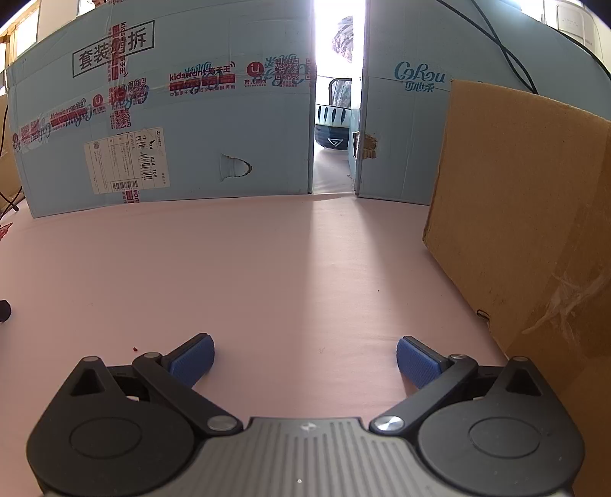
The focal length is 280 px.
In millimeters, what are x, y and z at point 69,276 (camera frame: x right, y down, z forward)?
(-218, 4, 195)

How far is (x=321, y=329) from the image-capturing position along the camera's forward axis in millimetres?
165

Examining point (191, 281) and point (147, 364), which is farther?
point (191, 281)

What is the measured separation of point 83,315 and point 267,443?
192 millimetres

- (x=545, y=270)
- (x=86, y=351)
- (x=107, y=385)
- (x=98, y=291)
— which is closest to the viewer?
(x=107, y=385)

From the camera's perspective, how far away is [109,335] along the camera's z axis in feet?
0.494

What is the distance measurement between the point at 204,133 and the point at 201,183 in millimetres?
59

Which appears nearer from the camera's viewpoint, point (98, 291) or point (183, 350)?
point (183, 350)

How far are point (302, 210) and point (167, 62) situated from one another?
0.735 ft

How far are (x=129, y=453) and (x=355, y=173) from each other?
0.317 m

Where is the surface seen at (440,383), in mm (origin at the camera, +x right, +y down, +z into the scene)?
(39, 32, 73)

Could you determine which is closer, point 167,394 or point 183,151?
point 167,394

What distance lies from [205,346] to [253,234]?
140 millimetres

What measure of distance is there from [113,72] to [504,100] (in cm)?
36.8

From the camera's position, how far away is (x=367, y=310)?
0.178m

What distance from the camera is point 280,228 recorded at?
0.848 ft

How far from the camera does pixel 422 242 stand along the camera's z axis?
0.245 metres

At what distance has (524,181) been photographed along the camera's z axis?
0.357 ft

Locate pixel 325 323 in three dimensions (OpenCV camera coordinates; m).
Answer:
(0.011, 0.031, 0.169)

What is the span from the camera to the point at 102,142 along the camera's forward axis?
0.258 metres

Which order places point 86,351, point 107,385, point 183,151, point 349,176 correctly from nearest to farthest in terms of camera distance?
point 107,385 → point 86,351 → point 183,151 → point 349,176

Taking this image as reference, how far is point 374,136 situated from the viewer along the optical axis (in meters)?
0.271

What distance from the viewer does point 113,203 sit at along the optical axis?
310 millimetres
